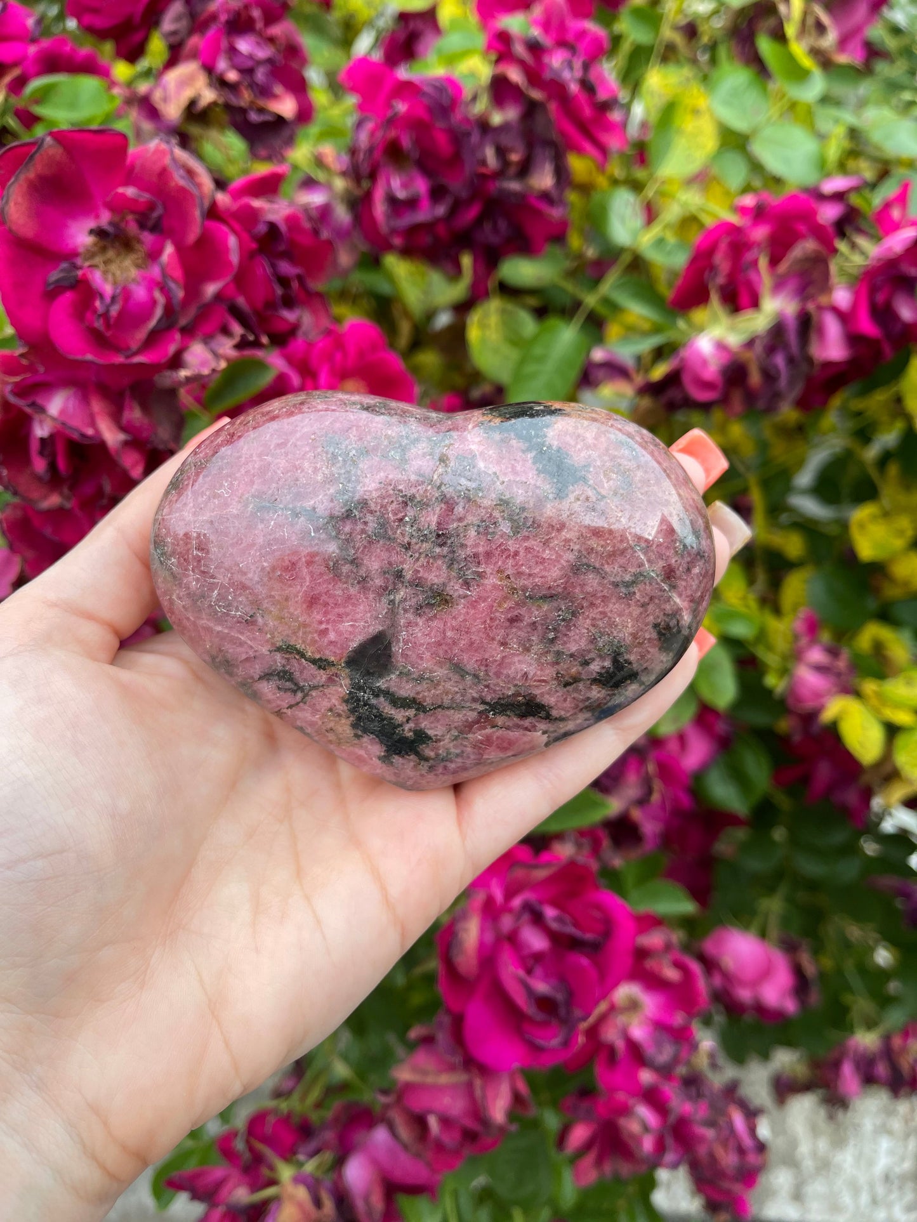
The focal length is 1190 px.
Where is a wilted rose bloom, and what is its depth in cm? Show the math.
Location: (533, 958)
Opposite edges: (487, 1066), (575, 860)
Size in the image = √((575 − 487)² + (1066 − 860)²) = 224 px
Physical size ≈ 6.6 cm
Distance = focal length × physical size ÷ size in the image = 1190 × 6.6 ÷ 224 = 35.1 cm
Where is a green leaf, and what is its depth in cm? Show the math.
Location: (70, 99)
Opposite edges: (22, 94), (116, 104)
Size in the image = √((116 − 22)² + (104 − 94)²) = 95 px
Physical size ≈ 2.9 cm
Distance = focal length × physical size ÷ size in the image = 1190 × 2.9 ÷ 95 = 36.3 cm
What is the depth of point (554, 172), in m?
0.38
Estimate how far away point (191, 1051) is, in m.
0.34
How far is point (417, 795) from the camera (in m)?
0.38
